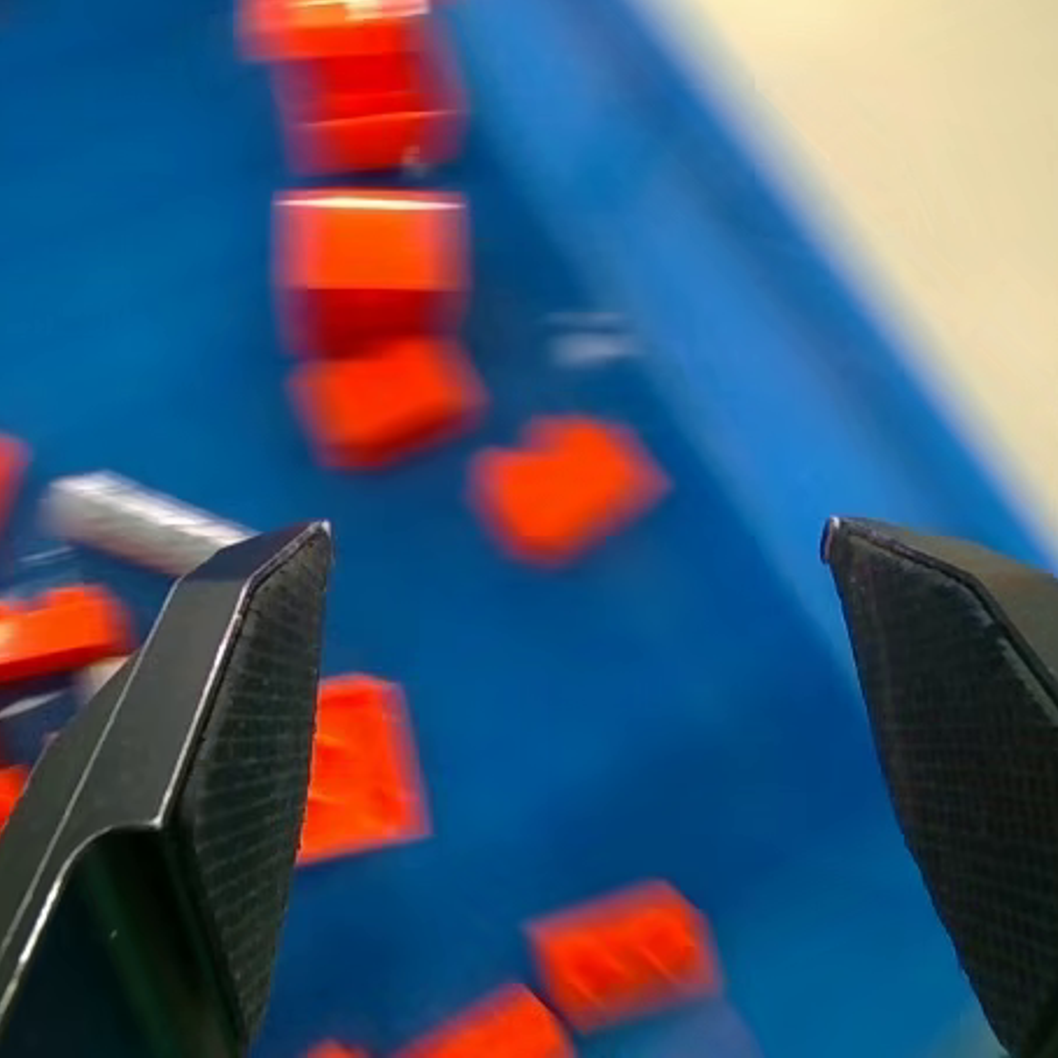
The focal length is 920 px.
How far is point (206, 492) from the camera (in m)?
0.191
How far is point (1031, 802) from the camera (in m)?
0.065
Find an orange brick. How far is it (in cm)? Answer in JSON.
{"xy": [630, 954], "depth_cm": 16.0}
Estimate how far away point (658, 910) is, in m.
0.163
